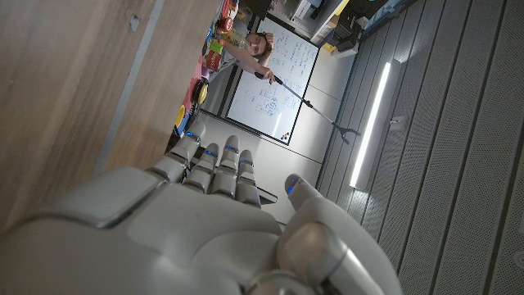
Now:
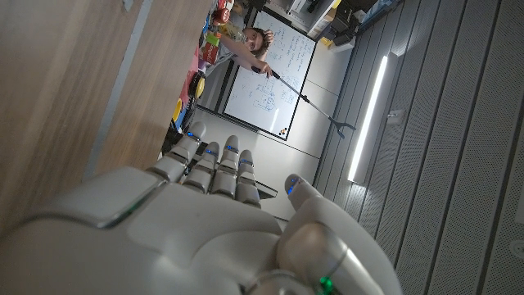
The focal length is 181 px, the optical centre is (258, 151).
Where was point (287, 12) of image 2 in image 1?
[291, 19]
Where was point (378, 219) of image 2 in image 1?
[380, 226]
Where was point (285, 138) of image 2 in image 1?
[287, 143]
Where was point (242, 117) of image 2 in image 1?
[245, 121]
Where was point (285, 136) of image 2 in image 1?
[287, 141]
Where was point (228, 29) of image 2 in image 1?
[232, 36]
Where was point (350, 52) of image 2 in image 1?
[353, 58]
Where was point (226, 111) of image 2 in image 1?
[229, 115]
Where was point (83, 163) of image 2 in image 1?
[89, 172]
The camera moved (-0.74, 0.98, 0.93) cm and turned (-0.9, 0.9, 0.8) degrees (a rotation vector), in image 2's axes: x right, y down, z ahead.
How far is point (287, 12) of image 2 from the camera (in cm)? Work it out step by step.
Same point in image 1: (291, 19)
Lens distortion: small, but non-square pixels can throw off triangulation
Depth ~ 212.6 cm
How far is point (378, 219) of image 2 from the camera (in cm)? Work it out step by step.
Same point in image 1: (380, 226)
Lens distortion: small, but non-square pixels can throw off triangulation
Depth ~ 149.7 cm
